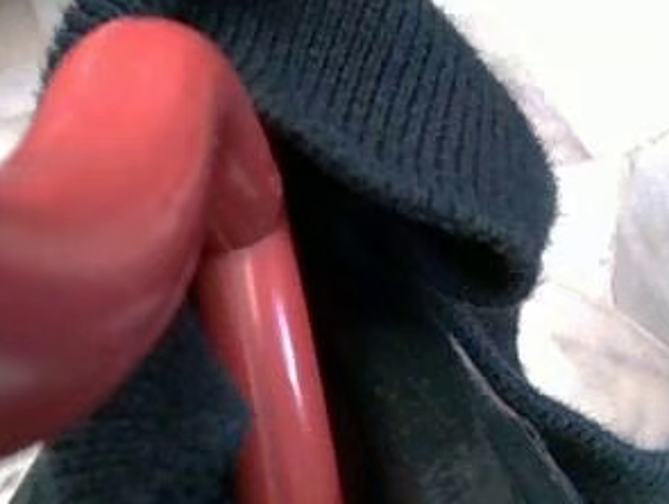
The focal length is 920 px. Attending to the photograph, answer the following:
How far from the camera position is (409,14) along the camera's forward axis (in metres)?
0.075

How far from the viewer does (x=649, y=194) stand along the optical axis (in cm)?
96.3

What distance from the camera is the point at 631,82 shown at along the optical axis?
3.381ft

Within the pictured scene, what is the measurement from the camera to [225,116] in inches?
2.55

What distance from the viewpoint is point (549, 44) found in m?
1.076

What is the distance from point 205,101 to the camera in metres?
0.063

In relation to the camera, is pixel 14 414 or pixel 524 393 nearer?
pixel 14 414

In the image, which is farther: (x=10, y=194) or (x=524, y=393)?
(x=524, y=393)

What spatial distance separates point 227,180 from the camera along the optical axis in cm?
6.5

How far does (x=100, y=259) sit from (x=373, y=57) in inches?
1.09

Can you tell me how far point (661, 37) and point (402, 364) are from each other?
1.076 metres

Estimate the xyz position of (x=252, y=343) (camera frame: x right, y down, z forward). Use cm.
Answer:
(-0.6, 0.7, 6.6)

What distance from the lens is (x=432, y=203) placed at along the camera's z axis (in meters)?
0.070

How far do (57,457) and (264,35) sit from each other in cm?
3.5

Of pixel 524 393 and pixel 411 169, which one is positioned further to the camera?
pixel 524 393

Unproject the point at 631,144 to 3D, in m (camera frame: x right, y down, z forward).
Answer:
(0.319, -0.118, 0.995)

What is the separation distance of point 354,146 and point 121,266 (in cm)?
2.0

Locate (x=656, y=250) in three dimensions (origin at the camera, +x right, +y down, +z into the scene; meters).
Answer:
(0.322, -0.003, 0.934)

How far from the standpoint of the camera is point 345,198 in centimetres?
7.6

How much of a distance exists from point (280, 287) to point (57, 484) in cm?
2.1
